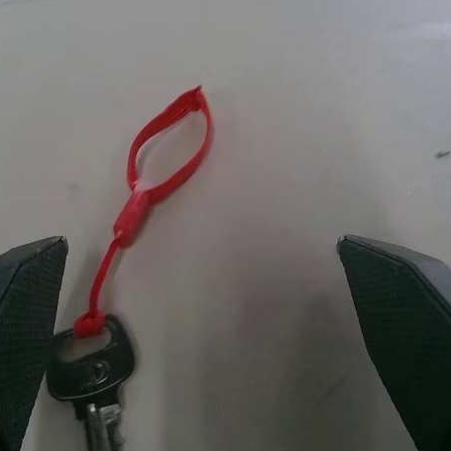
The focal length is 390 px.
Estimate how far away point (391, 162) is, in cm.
12.2
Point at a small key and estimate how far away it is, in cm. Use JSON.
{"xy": [87, 382], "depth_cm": 9.8}
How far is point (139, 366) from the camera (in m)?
0.10
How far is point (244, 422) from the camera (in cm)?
8.9
